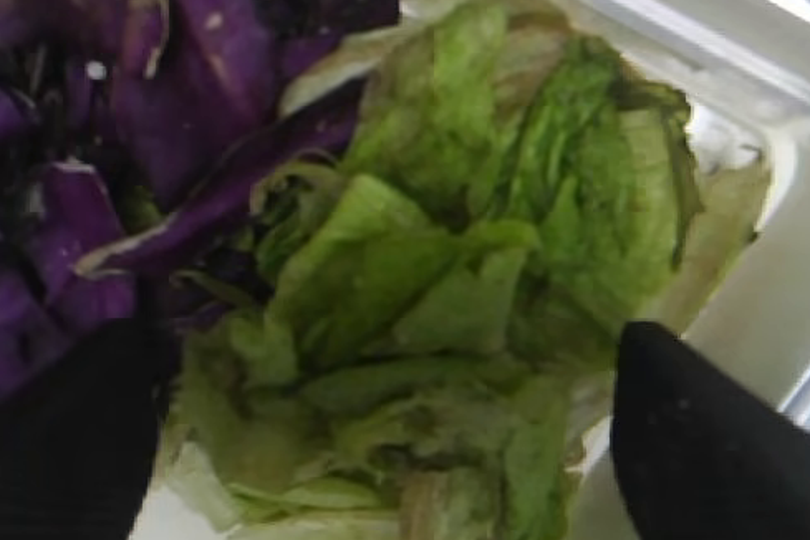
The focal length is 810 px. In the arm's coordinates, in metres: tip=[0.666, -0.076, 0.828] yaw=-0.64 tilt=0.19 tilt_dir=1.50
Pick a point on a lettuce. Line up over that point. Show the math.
Lettuce: pixel (481, 285)
Spot straight below the gripper: (388, 366)
Gap right in the image ≈ 0.014 m
Gap up in the image ≈ 0.015 m
Image right, in the arm's axes = (cos(yaw), sin(yaw)) = (cos(-0.64), sin(-0.64)) = (0.802, -0.597)
Image up, in the arm's axes = (-sin(yaw), cos(yaw)) = (0.597, 0.802)
Move = gap right × image right + gap up × image up = 0.014 × (0.802, -0.597) + 0.015 × (0.597, 0.802) = (0.020, 0.004) m
Goal = tip + move = (0.666, -0.076) + (0.020, 0.004) = (0.686, -0.072) m
Distance to move = √(0.020² + 0.004²) = 0.02040 m
Lined up already (within 0.02 m)? 0.02040 ≥ 0.02, so no
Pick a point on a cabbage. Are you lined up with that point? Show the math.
Cabbage: pixel (52, 121)
Spot straight below the gripper: (388, 366)
Gap right in the image ≈ -0.063 m
Gap up in the image ≈ 0.033 m
Image right, in the arm's axes = (cos(yaw), sin(yaw)) = (cos(-0.64), sin(-0.64)) = (0.802, -0.597)
Image up, in the arm's axes = (-sin(yaw), cos(yaw)) = (0.597, 0.802)
Move = gap right × image right + gap up × image up = -0.063 × (0.802, -0.597) + 0.033 × (0.597, 0.802) = (-0.031, 0.064) m
Goal = tip + move = (0.666, -0.076) + (-0.031, 0.064) = (0.635, -0.012) m
Distance to move = √((-0.031)² + 0.064²) = 0.071 m
Lined up (within 0.02 m)? 0.071 ≥ 0.02, so no
